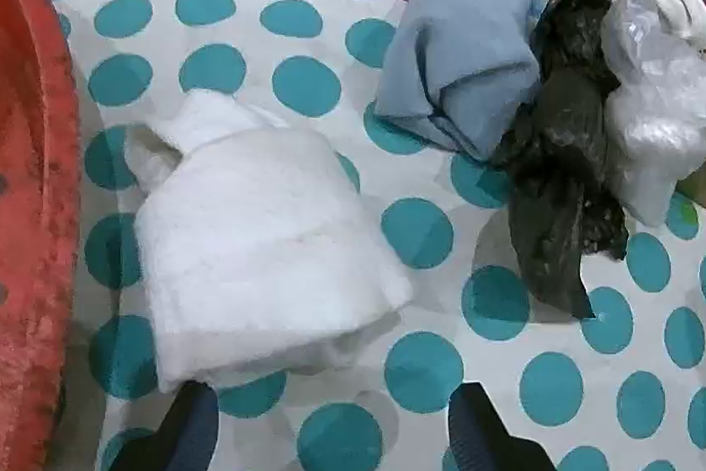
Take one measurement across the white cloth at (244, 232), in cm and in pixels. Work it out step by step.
Real size ≈ 5.6 cm
Opposite edges: (138, 249), (368, 213)
Size in the image = √((368 - 138)² + (249 - 213)²) = 233 px
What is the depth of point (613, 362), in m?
0.158
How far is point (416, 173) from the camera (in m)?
0.171
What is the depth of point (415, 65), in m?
0.157
